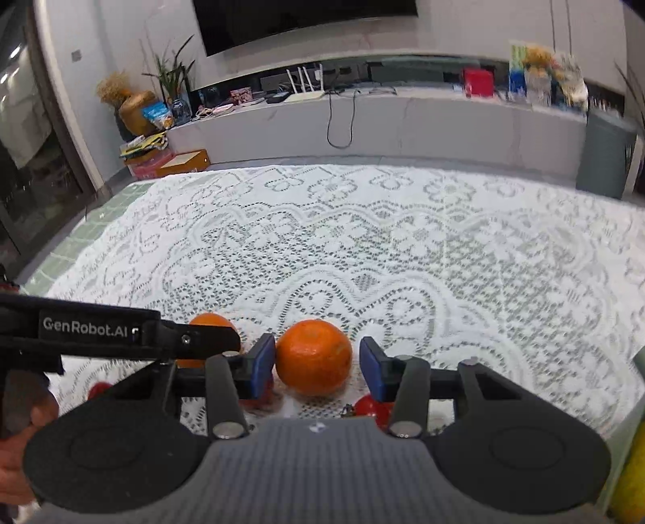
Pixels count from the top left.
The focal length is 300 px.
Ranking the spot at (359,73) and the spot at (424,240) by depth, the farther comes out as the spot at (359,73).
The grey TV bench located at (383,125) appears at a camera distance of 4.1 feet.
In this image, the depth of the spot at (259,67) is roughly 4.8 feet.
